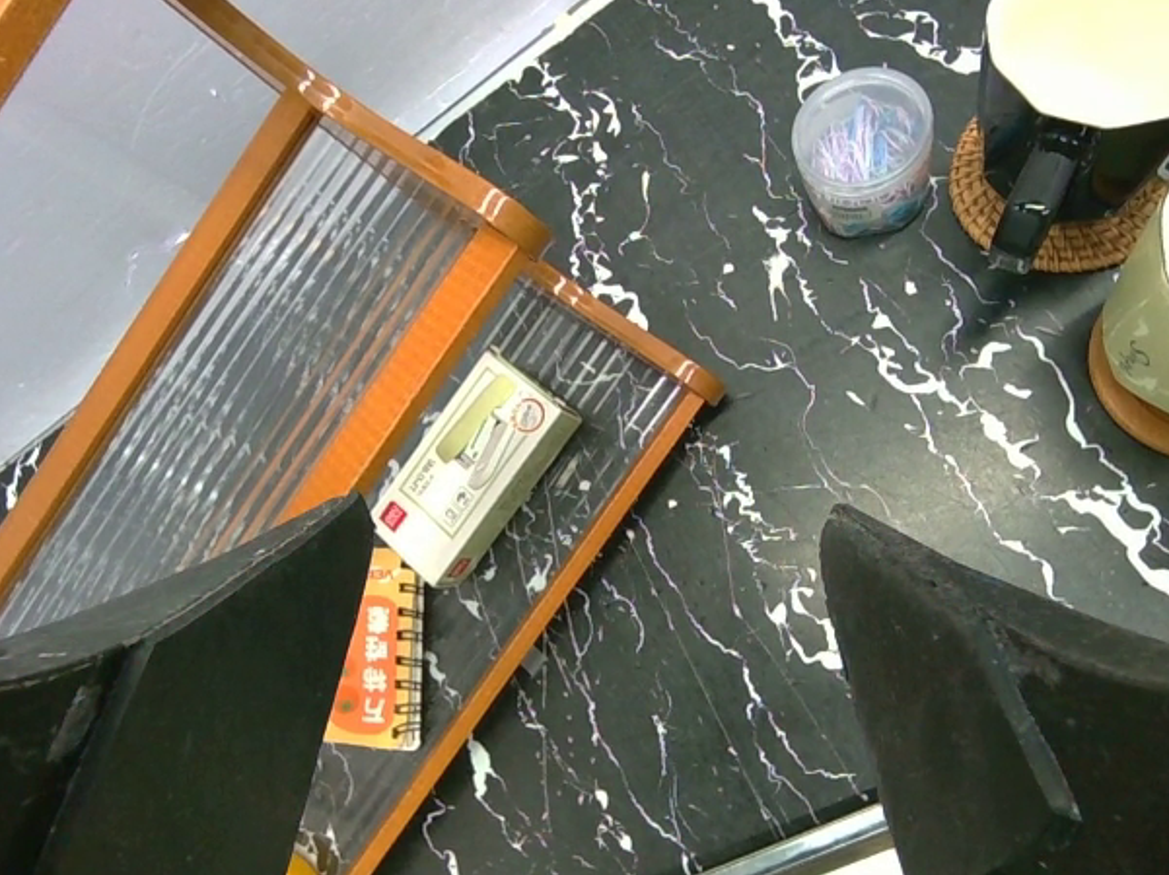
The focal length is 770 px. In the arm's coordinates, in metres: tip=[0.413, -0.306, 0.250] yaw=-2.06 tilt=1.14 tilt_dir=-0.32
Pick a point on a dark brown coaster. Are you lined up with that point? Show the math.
Dark brown coaster: at (1166, 434)
Going straight down, the gripper lands at: (765, 571)
Error right in the image ≈ 0.167 m
Error up in the image ≈ 0.052 m
Image right, in the arm's axes = (cos(yaw), sin(yaw)) = (cos(-2.06), sin(-2.06)) = (-0.470, -0.883)
Image up, in the arm's axes = (-sin(yaw), cos(yaw)) = (0.883, -0.470)
Move = error right × image right + error up × image up = 0.167 × (-0.470, -0.883) + 0.052 × (0.883, -0.470) = (-0.033, -0.172) m
Target = tip + move = (0.413, -0.306) + (-0.033, -0.172) = (0.380, -0.478) m
Distance to move = √((-0.033)² + (-0.172)²) = 0.175 m
Lined up (within 0.02 m)? 0.175 ≥ 0.02, so no
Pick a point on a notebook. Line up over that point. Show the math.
Notebook: at (374, 712)
Going straight down, the gripper lands at: (765, 571)
Error right in the image ≈ -0.207 m
Error up in the image ≈ -0.073 m
Image right, in the arm's axes = (cos(yaw), sin(yaw)) = (cos(-2.06), sin(-2.06)) = (-0.470, -0.883)
Image up, in the arm's axes = (-sin(yaw), cos(yaw)) = (0.883, -0.470)
Move = error right × image right + error up × image up = -0.207 × (-0.470, -0.883) + (-0.073) × (0.883, -0.470) = (0.033, 0.217) m
Target = tip + move = (0.413, -0.306) + (0.033, 0.217) = (0.446, -0.089) m
Distance to move = √(0.033² + 0.217²) = 0.219 m
Already lined up (within 0.02 m)? 0.219 ≥ 0.02, so no
